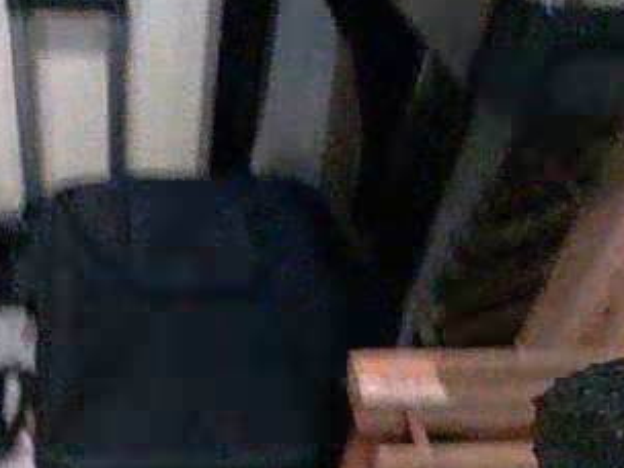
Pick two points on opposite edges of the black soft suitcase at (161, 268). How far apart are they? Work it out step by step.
True span ≈ 34.3 cm
Edge pixels: (23, 278), (351, 256)
Apparent span = √((351 - 23)² + (278 - 256)²) = 329 px
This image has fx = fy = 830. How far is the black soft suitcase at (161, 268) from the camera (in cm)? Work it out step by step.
Distance from the camera = focal length · true span / apparent span = 830 · 34.3 / 329 = 86.5 cm
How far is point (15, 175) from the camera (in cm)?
112.1
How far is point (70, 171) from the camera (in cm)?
111.6
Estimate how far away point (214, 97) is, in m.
1.03
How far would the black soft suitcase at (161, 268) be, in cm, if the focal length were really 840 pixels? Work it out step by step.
Distance from the camera = focal length · true span / apparent span = 840 · 34.3 / 329 = 87.6 cm
